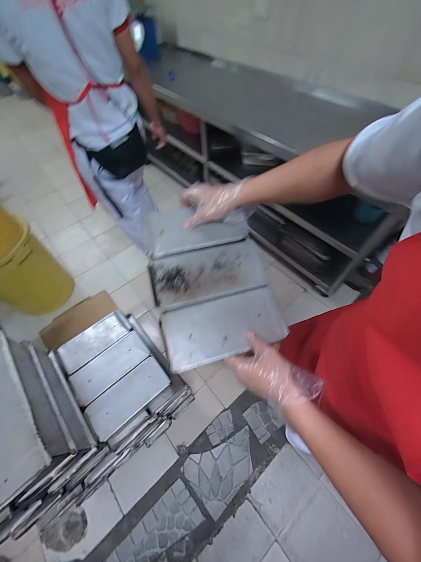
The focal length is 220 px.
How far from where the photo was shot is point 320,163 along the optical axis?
0.394m

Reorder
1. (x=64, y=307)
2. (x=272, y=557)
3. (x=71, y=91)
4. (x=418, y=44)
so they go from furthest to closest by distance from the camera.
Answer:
1. (x=64, y=307)
2. (x=418, y=44)
3. (x=272, y=557)
4. (x=71, y=91)

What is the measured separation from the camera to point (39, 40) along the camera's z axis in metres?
0.660

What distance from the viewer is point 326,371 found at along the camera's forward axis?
16.70 inches

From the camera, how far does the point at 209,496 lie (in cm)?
99.9

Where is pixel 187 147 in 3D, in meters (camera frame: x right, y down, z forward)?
(-0.185, -1.058, 1.736)

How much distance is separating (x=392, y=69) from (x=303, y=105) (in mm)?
428

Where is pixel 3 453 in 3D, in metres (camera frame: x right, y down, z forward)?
(-0.415, 0.345, 0.439)

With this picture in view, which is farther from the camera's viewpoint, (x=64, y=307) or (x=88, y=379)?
(x=64, y=307)

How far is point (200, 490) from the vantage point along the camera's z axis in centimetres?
100.8

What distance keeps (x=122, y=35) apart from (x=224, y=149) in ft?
3.492

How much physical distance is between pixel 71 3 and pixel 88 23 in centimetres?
5.0

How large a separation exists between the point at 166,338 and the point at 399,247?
37.6 centimetres

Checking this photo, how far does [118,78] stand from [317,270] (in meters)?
1.375

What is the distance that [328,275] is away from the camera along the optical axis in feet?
4.490

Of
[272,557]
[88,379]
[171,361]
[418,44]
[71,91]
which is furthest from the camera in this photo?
[418,44]

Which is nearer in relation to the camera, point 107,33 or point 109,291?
point 107,33

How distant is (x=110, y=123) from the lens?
34.88 inches

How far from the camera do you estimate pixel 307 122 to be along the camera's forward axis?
1326mm

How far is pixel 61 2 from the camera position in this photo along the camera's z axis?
642 mm

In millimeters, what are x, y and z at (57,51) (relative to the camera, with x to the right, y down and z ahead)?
(-479, -716, 685)

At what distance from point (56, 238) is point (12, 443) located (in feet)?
6.492
